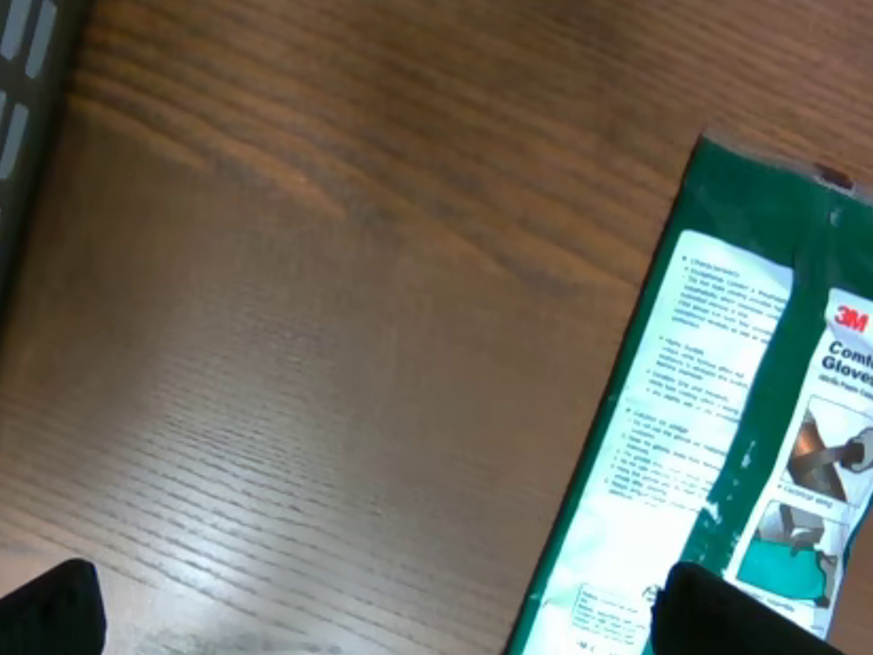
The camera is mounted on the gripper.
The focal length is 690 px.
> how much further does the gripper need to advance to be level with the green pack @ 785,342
Around 19.3 centimeters.
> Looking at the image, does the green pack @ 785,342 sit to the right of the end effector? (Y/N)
Y.
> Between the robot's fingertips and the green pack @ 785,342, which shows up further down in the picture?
The robot's fingertips.
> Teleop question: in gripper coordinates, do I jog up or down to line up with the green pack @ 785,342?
Down.
